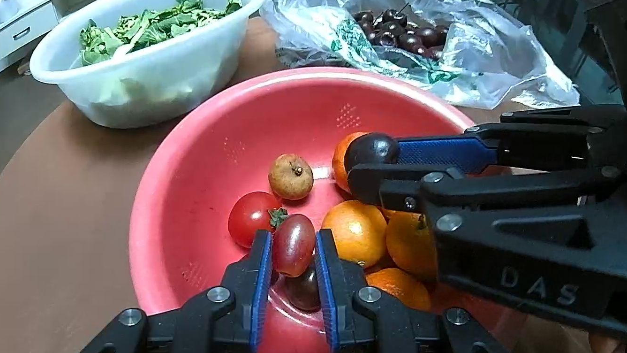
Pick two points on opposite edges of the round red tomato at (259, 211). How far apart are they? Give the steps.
Physical size ≈ 3.5 cm
Endpoints: (230, 235), (276, 198)
Size in the image = √((276 − 230)² + (235 − 198)²) = 59 px
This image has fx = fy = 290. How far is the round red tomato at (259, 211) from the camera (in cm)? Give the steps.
Depth = focal length × physical size ÷ size in the image = 290 × 3.5 ÷ 59 = 17.2 cm
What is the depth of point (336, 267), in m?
0.093
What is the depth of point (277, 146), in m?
0.199
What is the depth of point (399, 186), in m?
0.115
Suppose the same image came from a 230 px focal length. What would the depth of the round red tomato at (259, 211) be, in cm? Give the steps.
Depth = focal length × physical size ÷ size in the image = 230 × 3.5 ÷ 59 = 13.6 cm
